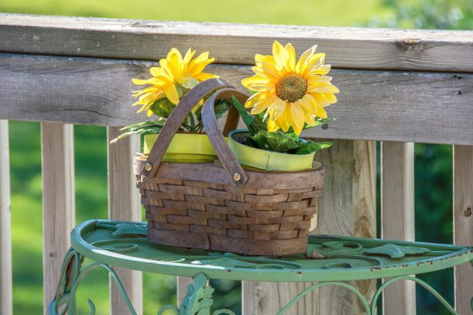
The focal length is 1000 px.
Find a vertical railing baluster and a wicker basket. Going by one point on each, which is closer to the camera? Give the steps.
Vertical railing baluster: at (463, 221), depth ≈ 133.1 cm
Wicker basket: at (223, 191), depth ≈ 110.2 cm
Compare the depths: 110.2 < 133.1
Closer: wicker basket
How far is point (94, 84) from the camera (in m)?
1.335
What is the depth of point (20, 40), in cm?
134.1
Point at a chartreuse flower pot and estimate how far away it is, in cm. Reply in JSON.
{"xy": [268, 156], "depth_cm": 108.9}
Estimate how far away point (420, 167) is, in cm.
173.1
